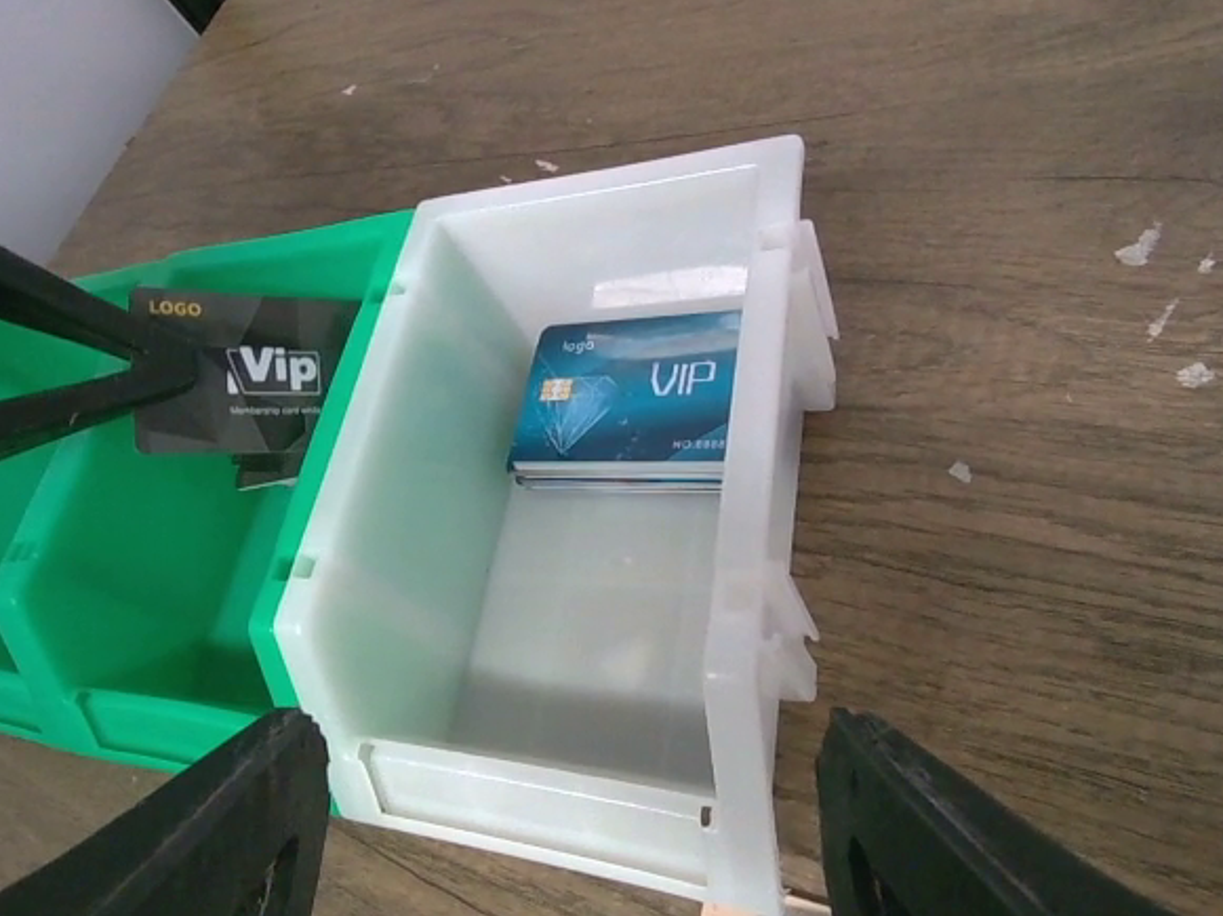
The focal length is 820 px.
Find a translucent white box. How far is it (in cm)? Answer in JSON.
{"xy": [537, 674], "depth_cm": 25.9}
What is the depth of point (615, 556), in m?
0.267
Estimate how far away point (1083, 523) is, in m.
0.213
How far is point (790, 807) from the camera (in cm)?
21.2
